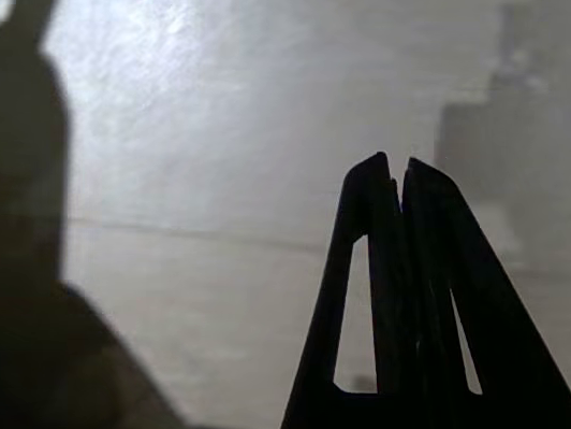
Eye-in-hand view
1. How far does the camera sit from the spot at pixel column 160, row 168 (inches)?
Approximately 18.3in.
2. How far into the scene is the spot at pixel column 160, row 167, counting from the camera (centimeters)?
Maybe 46.4cm.
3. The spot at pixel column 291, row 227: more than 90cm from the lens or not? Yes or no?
no
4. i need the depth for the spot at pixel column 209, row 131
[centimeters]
Maybe 45.5cm.
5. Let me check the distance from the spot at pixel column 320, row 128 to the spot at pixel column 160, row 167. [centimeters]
Roughly 10.9cm in a straight line.
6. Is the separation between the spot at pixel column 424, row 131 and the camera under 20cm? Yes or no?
no
